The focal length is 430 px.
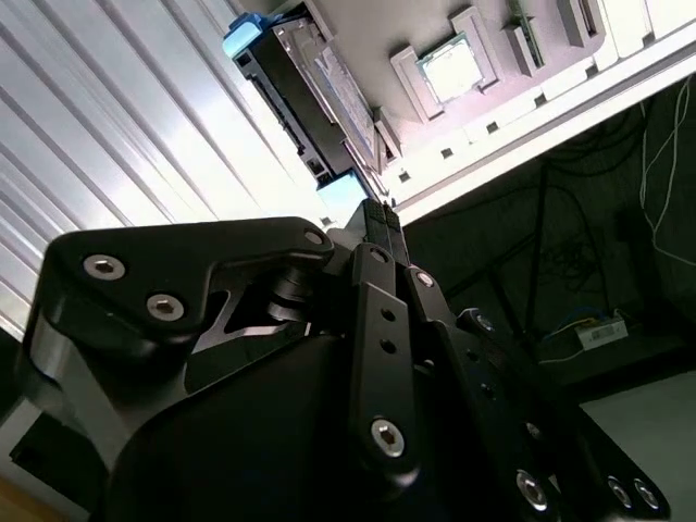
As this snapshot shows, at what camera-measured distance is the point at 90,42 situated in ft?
1.05

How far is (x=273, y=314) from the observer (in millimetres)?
110

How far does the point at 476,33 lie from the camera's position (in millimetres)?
293

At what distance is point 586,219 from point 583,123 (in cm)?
107.7

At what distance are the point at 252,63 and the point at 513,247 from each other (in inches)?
49.69

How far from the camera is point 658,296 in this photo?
4.662 ft

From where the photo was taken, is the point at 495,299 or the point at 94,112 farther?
the point at 495,299

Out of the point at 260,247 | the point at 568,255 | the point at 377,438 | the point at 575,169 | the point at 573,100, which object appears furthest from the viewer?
the point at 568,255

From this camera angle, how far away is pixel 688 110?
44.16 inches

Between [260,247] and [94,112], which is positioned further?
[94,112]

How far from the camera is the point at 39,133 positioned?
0.36 metres

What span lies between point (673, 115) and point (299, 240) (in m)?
1.40

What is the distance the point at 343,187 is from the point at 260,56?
66 mm

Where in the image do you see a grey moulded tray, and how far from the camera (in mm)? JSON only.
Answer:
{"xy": [381, 33], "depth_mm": 304}

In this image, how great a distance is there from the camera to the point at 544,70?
309 millimetres

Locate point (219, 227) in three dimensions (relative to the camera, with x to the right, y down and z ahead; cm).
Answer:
(-2.9, -0.7, 9.9)

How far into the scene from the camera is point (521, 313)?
1430 mm

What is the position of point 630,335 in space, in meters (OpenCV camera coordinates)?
(1.003, 0.271, 1.506)
